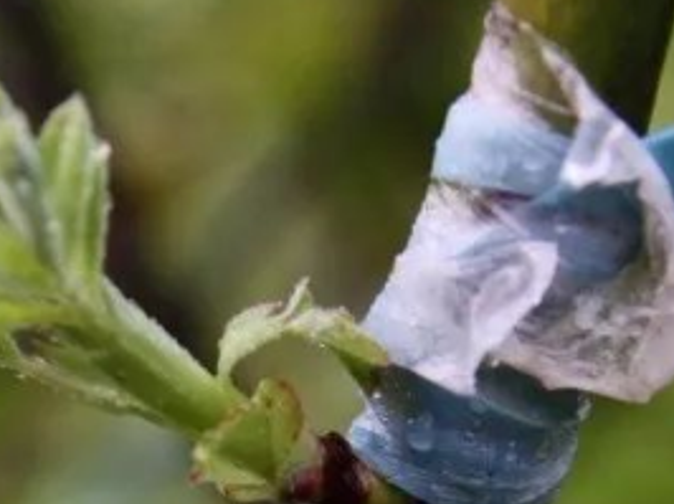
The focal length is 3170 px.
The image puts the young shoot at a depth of 18.2 cm.
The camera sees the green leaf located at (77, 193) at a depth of 18.0 cm.
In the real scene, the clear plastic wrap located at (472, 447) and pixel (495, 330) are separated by 1.0 cm, point to point.
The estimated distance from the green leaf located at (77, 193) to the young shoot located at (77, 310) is 0.7 cm.
